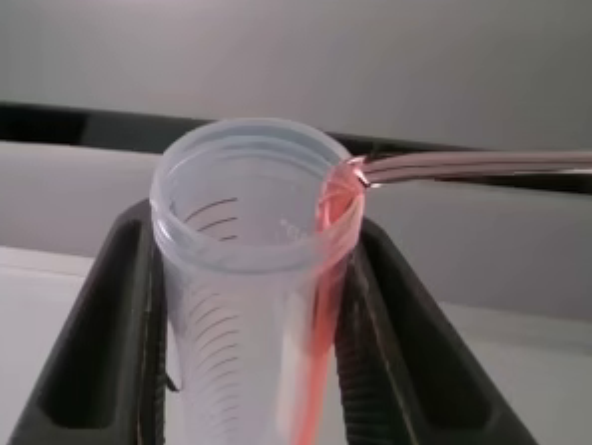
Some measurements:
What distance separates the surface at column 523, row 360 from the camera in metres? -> roughly 0.824m
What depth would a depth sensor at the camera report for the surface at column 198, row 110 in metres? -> roughly 1.506m
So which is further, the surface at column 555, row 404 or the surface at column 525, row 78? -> the surface at column 525, row 78
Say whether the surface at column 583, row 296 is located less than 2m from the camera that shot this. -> yes
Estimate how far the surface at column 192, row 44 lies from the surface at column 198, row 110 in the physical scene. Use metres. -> roughly 0.161m
